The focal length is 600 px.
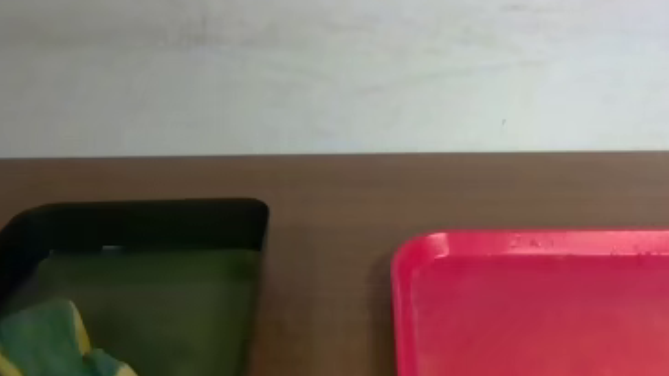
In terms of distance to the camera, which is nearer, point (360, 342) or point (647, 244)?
point (360, 342)

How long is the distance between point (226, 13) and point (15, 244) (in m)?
0.28

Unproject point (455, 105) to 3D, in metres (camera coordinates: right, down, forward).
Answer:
(0.121, -0.082, 0.598)

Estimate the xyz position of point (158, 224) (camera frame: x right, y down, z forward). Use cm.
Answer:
(-13.3, 2.8, 45.7)

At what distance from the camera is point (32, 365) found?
319 millimetres

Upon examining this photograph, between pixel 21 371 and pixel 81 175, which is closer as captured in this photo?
pixel 21 371

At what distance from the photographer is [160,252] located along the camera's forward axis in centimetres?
45.9

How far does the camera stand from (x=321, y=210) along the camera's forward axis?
518mm

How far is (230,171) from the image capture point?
594 millimetres

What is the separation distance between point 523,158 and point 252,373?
37.9 cm

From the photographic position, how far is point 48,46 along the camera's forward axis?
58.8 centimetres

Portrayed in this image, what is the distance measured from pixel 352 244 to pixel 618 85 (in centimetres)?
32.7

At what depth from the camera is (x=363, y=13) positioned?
0.56 m

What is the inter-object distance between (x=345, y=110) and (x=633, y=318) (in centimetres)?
33.7

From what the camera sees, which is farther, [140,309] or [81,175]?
[81,175]

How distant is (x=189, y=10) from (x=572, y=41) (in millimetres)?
361

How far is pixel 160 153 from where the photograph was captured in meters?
0.63

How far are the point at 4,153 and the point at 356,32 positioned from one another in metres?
0.39

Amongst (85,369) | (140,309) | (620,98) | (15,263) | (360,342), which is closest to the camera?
(85,369)

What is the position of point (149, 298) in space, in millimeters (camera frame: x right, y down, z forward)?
(-126, 75, 406)

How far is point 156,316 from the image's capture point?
0.39 m

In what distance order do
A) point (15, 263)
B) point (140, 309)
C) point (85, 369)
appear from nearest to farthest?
point (85, 369) → point (140, 309) → point (15, 263)

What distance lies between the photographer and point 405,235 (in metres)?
0.47
